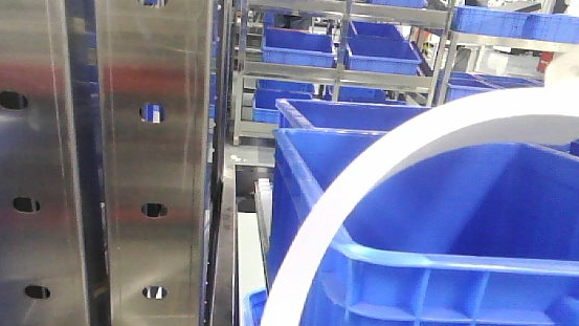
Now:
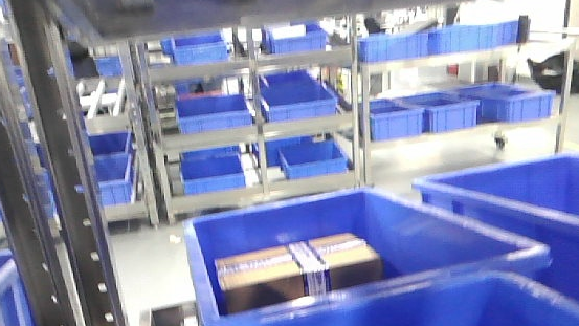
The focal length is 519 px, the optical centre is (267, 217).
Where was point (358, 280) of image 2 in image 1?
hidden
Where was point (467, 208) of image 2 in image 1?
hidden
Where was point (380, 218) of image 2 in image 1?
hidden
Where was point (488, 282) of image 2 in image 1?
[513, 144]
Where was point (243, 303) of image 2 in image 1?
hidden
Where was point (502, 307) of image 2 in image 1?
[518, 163]
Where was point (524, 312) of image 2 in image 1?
[533, 164]
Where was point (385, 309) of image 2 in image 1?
hidden
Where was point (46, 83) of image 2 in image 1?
out of view
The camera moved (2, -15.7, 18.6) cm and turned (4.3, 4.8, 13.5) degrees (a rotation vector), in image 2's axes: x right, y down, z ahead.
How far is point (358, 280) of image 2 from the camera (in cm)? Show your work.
In image 1: hidden, so can't triangulate
Depth: about 77.6 cm
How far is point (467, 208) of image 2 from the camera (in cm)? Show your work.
In image 1: hidden, so can't triangulate
Depth: about 78.0 cm
